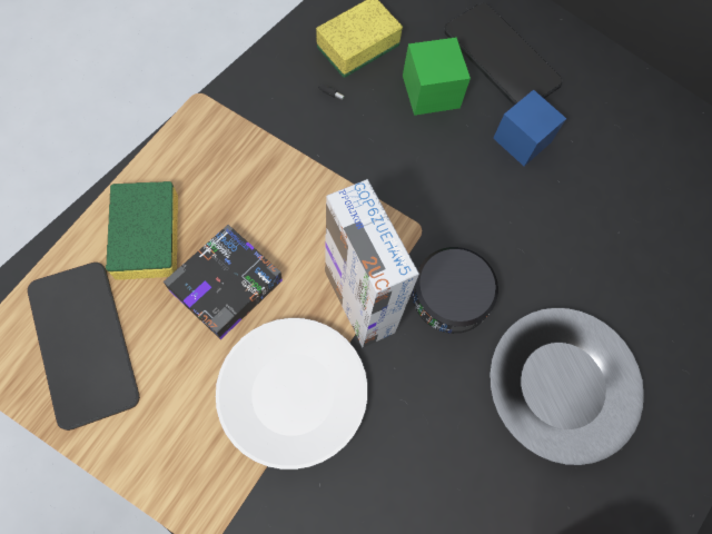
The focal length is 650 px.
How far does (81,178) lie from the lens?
149.5 cm

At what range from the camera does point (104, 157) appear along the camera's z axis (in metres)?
1.52

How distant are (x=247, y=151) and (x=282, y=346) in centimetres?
22.8

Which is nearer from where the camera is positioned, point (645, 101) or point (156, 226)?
point (156, 226)

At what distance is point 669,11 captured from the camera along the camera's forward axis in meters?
0.73

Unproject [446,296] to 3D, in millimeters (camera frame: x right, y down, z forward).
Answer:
(90, 29, 644)

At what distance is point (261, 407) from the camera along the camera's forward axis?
0.63 m

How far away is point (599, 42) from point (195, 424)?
66.0 centimetres

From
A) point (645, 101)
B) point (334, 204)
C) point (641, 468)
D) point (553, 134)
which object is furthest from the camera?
point (645, 101)

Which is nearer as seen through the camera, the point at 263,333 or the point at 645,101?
the point at 263,333

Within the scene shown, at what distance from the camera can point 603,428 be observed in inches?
24.81

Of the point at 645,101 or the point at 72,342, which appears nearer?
the point at 72,342

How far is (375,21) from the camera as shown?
76.1 cm

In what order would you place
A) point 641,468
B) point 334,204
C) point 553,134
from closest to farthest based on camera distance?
point 334,204
point 641,468
point 553,134

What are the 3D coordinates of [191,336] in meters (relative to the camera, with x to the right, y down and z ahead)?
(-0.163, 0.069, 0.652)

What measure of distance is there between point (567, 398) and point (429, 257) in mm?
198

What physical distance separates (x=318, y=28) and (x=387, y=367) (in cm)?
39.7

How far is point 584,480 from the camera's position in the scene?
0.62 meters

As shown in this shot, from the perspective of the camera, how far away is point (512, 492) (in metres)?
0.61

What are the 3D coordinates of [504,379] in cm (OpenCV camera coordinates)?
(14.8, 11.2, 64.1)

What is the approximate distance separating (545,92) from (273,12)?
111.4cm

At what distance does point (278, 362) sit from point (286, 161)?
0.23 meters

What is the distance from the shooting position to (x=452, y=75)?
0.71 meters
